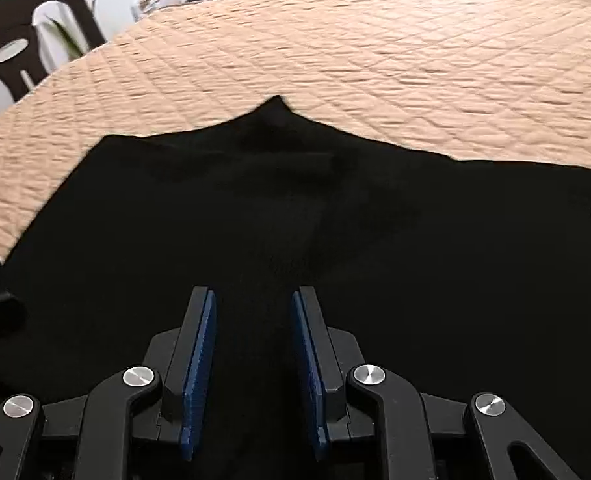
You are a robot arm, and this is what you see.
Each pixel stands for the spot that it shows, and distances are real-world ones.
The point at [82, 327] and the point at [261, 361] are 8.1 centimetres apart.
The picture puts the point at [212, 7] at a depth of 60.8 centimetres.
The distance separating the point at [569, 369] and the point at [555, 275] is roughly 3.9 centimetres.
